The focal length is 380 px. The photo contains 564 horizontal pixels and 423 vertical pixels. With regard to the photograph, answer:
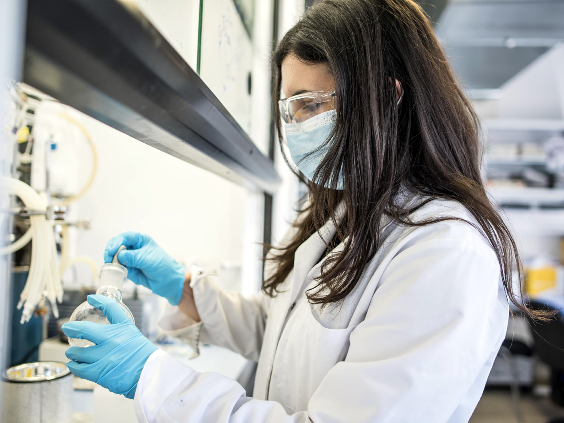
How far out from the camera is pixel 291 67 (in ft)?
2.83

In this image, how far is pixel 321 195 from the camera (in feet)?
3.06

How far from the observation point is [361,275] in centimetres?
74

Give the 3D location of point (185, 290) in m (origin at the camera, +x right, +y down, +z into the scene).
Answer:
(-0.28, 0.23, 1.10)

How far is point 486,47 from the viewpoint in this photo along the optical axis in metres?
2.54

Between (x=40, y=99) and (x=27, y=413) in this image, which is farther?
(x=40, y=99)

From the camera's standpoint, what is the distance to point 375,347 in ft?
2.02

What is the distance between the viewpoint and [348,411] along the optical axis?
1.94 feet

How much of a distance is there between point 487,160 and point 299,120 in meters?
3.45

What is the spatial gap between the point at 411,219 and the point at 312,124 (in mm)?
291

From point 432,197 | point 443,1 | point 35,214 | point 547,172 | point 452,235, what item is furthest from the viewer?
point 547,172

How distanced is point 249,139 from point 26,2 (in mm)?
769

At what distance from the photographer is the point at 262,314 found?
3.84 ft

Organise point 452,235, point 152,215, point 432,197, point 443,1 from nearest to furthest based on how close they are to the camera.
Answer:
point 452,235, point 432,197, point 152,215, point 443,1

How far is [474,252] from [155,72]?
542mm

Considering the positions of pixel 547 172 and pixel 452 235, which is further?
pixel 547 172

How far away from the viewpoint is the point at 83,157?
1.54 metres

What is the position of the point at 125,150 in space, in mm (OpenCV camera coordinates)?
(-613, -239, 1492)

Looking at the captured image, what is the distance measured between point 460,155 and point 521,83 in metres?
3.95

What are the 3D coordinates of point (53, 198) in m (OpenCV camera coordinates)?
(-0.83, -0.05, 1.38)

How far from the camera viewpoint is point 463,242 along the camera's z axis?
0.63m

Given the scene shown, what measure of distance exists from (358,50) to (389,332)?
0.53m

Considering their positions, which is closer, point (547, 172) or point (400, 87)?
point (400, 87)
